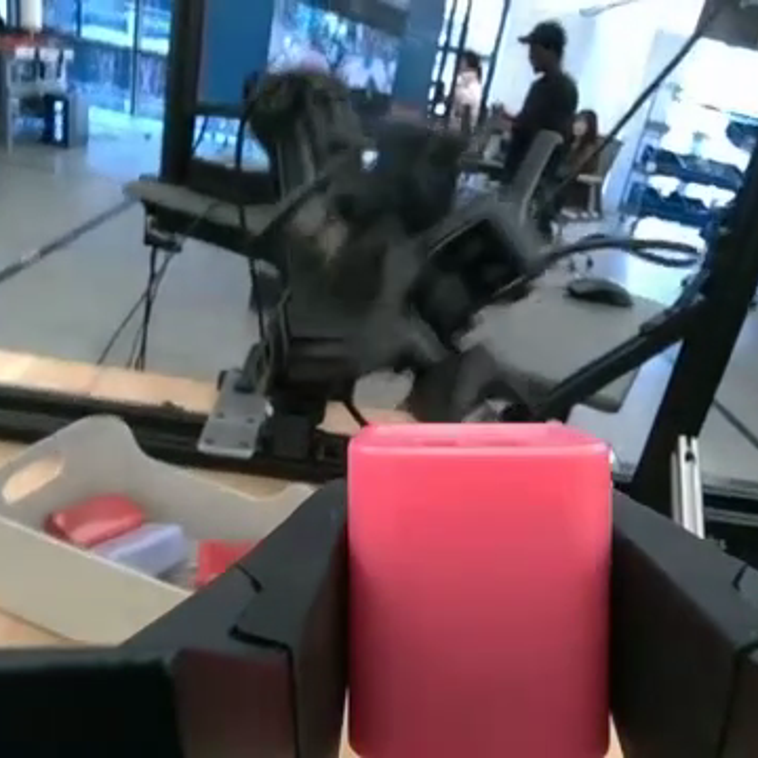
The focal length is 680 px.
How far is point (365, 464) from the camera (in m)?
0.083
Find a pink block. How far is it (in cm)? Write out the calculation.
Position in the image: (481, 497)
Opposite edges: (350, 590), (607, 590)
Apparent span = 607 - 350 = 257 px
Actual span: about 3.1 cm
Distance from the camera = focal length * actual span / apparent span = 680 * 3.1 / 257 = 8.2 cm
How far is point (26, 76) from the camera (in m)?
4.672
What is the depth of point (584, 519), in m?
0.081
